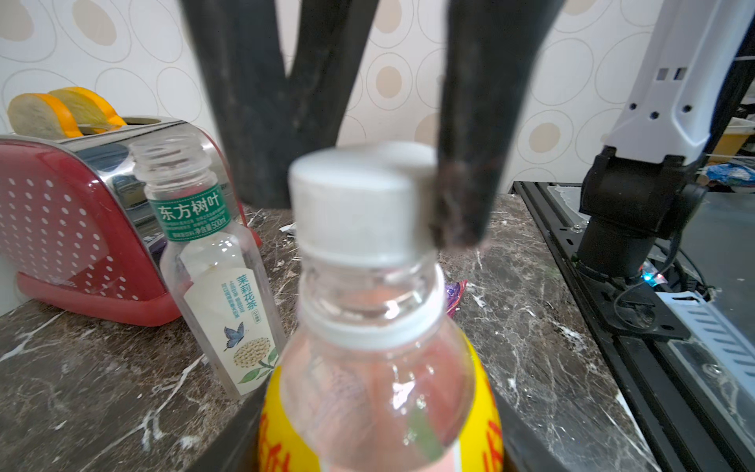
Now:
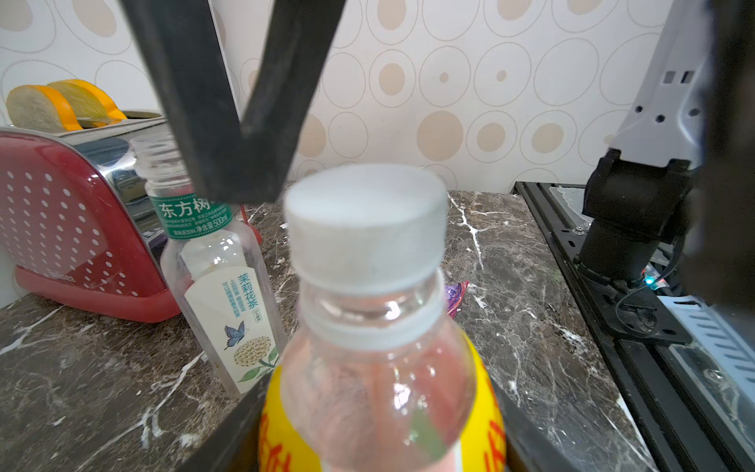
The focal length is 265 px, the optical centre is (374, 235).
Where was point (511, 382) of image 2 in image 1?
[510, 380]
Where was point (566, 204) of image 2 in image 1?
[563, 203]
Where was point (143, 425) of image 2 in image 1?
[144, 428]
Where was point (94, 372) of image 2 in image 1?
[95, 376]
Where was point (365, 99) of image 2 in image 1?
[363, 102]
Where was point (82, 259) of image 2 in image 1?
[83, 264]
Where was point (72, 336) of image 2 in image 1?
[73, 341]
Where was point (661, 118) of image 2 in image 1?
[655, 115]
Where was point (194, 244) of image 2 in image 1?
[193, 246]
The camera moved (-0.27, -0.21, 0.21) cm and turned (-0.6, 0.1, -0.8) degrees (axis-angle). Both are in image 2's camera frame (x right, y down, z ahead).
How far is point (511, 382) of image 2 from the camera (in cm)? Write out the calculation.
Match in image 1: (510, 380)
Lens distortion: small, but non-square pixels can throw off triangulation
Estimated depth ~ 23.8 cm
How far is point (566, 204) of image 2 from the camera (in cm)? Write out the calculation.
Match in image 1: (563, 203)
Lens distortion: small
Without the rotation = (563, 203) rotated by (0.6, -0.1, 0.8) degrees = (563, 203)
Shift in x = 563 - 566 = -3 px, too small to triangulate
Estimated depth ~ 50.0 cm
